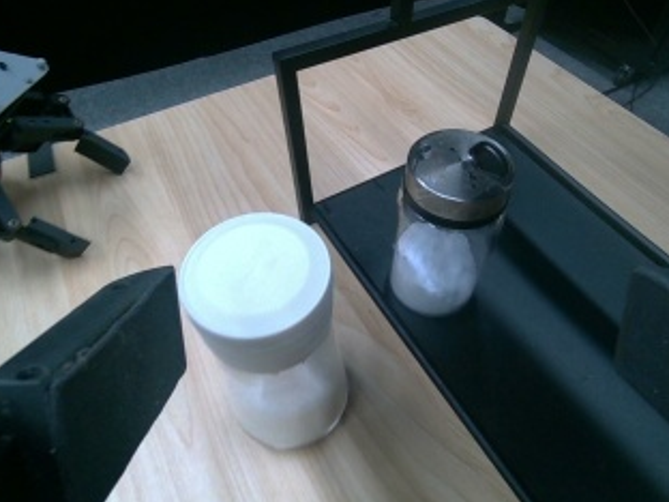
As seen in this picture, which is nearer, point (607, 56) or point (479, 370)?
point (479, 370)

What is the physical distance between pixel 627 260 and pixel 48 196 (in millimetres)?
476

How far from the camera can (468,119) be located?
1.530 ft

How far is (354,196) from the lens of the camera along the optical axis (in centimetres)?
38.3

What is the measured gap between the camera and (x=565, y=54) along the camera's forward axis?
6.335ft

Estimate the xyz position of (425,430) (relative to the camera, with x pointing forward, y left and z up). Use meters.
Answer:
(0.278, -0.055, -0.108)

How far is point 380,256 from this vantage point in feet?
1.124

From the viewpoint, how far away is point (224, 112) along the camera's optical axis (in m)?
0.483

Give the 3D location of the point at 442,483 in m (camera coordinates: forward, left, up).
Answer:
(0.260, -0.061, -0.131)

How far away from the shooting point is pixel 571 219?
36.4 centimetres

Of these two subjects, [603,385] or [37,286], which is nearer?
[603,385]

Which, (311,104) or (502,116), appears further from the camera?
(311,104)

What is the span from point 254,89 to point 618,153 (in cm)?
37.4

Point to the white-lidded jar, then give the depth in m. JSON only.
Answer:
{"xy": [269, 322], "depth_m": 0.178}

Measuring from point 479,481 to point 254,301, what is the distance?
0.578 feet

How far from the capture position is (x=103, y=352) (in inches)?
2.65

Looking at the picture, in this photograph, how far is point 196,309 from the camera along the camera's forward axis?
0.589 ft

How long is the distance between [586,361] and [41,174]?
0.468m

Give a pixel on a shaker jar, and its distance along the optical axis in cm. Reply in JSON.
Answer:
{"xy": [447, 219], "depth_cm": 23.5}
